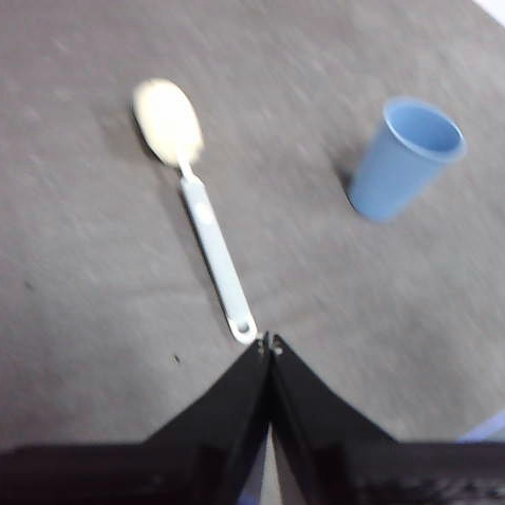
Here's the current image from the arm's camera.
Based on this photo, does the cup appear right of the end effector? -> Yep
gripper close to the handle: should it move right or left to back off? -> Right
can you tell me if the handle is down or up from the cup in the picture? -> Down
